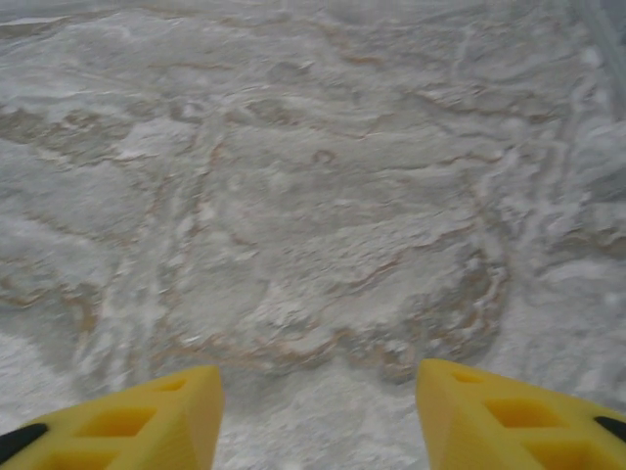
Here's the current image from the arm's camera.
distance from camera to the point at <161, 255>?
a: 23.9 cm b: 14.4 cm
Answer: a: 23.9 cm
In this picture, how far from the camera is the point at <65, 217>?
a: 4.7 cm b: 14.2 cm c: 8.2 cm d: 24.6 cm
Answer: d: 24.6 cm
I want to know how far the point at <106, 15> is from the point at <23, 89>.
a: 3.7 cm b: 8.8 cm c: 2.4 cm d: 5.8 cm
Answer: b: 8.8 cm
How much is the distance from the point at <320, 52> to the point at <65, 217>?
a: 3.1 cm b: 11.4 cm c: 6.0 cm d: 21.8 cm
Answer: d: 21.8 cm
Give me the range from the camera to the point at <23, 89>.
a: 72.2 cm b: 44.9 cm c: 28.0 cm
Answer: c: 28.0 cm
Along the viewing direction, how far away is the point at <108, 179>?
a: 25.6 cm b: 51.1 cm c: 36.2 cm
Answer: a: 25.6 cm
